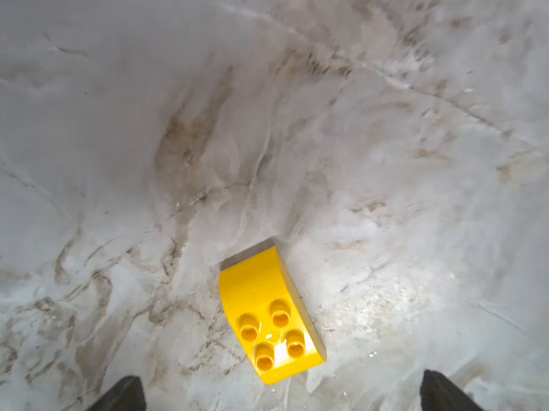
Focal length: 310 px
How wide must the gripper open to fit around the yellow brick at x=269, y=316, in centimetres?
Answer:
Just about 3.5 cm.
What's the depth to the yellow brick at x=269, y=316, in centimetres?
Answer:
That's 14.2 cm.
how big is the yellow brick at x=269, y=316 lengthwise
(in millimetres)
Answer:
I'd guess 58 mm.
